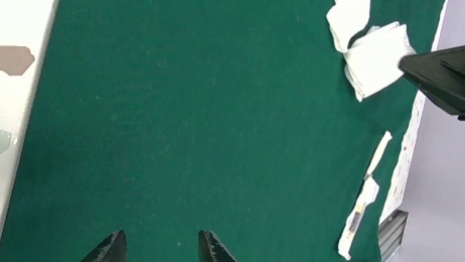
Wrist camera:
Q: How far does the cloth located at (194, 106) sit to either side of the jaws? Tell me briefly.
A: Laterally, the cloth located at (194, 106) lies away from the gripper tips by 0.015 m right.
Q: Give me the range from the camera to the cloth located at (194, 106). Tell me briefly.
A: From the lens, the cloth located at (194, 106) is about 0.235 m away.
